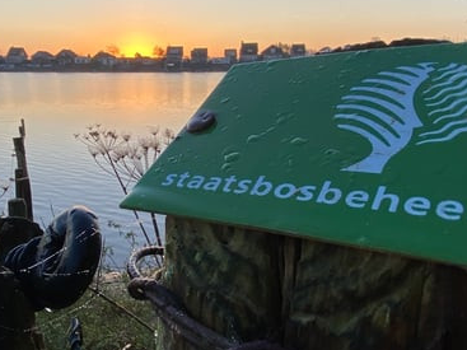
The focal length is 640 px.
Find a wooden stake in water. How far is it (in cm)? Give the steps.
Position in the image: (22, 178)
Opposite edges: (20, 120), (23, 217)
Size in the image = sqrt((23 - 20)^2 + (217 - 120)^2) = 97 px
True size: about 45.9 cm
Distance from the camera = focal length * true size / size in the image = 640 * 45.9 / 97 = 302.8 cm
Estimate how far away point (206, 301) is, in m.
0.31
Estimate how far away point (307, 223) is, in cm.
27.1
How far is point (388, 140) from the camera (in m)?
0.28
